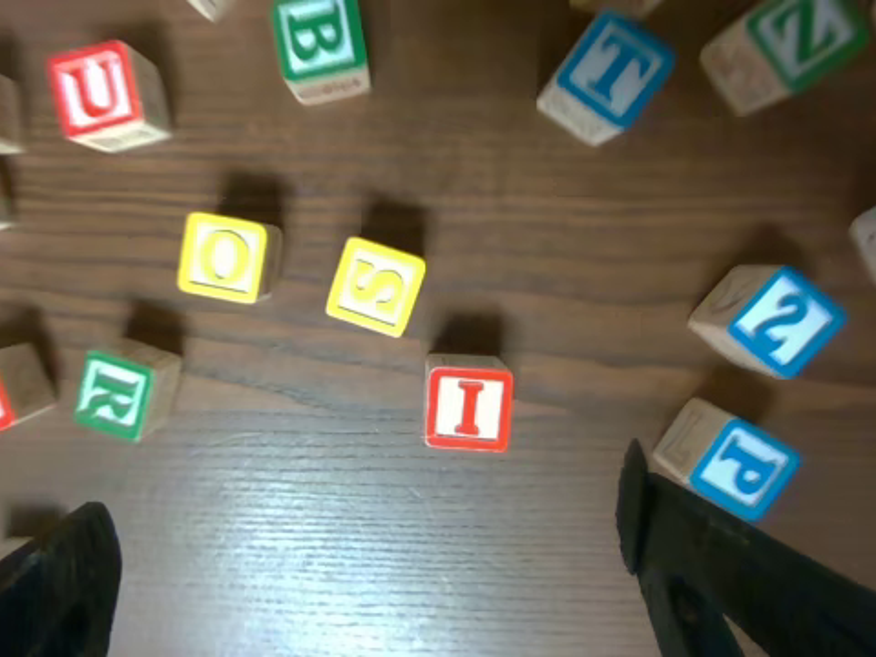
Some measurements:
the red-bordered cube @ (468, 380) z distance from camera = 8.5 inches.
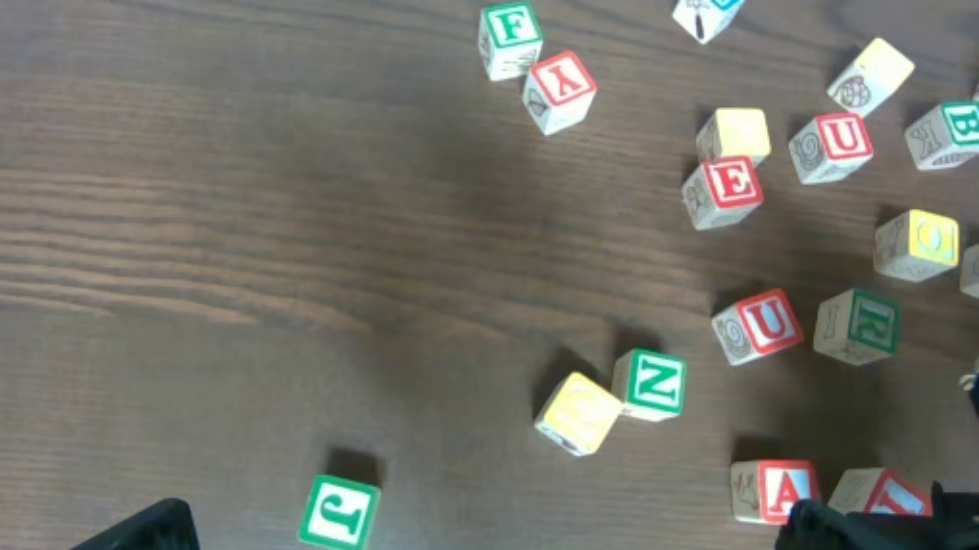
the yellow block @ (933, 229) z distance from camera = 14.0 inches.
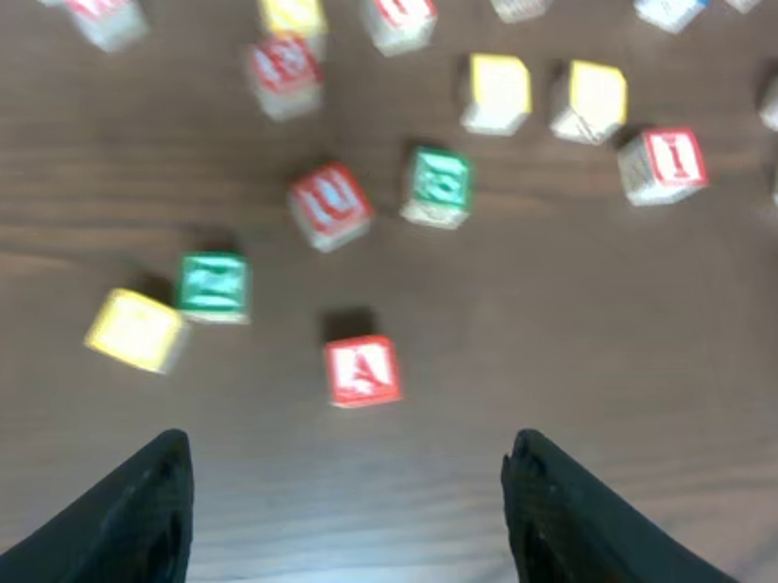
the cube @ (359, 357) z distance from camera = 11.2 inches.
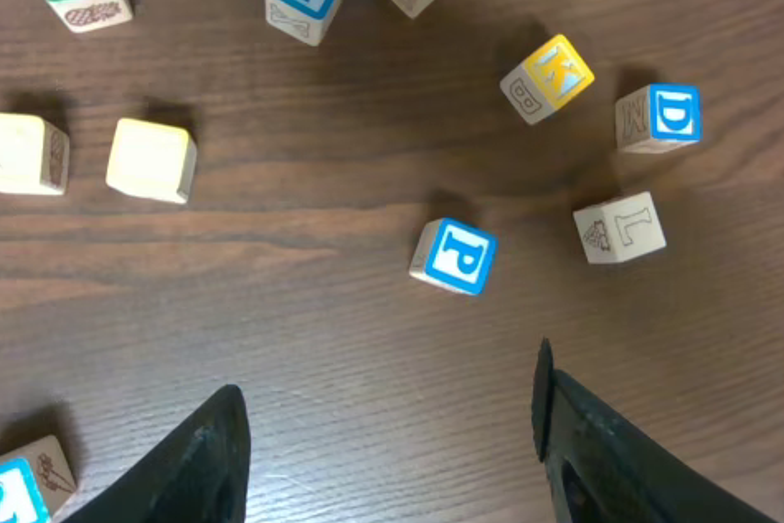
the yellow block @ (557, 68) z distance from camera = 10.7 inches.
